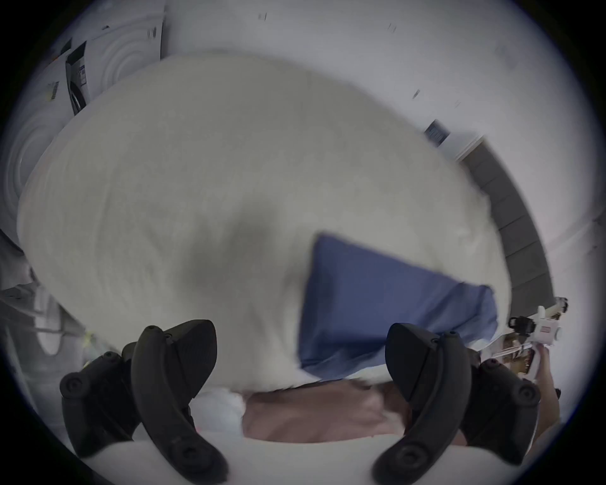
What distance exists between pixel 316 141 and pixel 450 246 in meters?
0.436

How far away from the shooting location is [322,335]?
0.636ft

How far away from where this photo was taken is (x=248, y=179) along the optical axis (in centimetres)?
23.3

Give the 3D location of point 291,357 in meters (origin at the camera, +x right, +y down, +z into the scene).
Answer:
(-0.014, 0.130, 0.177)

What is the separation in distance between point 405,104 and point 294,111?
0.956 m

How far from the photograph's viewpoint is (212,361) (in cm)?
7.5

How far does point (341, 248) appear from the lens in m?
0.246

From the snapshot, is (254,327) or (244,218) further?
(244,218)

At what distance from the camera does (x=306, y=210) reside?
0.248 m

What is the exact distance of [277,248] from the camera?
214 millimetres

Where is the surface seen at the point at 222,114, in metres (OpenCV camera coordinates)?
(-0.159, -0.252, 0.267)

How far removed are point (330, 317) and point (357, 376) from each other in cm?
11.1

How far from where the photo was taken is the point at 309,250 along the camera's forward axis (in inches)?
8.97

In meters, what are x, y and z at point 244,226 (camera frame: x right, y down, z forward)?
(-0.071, -0.020, 0.208)

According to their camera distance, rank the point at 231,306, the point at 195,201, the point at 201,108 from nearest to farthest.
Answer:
the point at 231,306 < the point at 195,201 < the point at 201,108

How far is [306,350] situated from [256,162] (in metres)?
0.266

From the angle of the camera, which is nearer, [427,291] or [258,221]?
[258,221]

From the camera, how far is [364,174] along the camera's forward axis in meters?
0.329

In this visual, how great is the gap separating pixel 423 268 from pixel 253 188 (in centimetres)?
33.6

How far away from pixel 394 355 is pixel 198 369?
9.9cm

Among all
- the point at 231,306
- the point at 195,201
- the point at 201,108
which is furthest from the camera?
the point at 201,108

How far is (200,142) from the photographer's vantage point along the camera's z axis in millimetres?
228

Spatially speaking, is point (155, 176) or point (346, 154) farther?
point (346, 154)
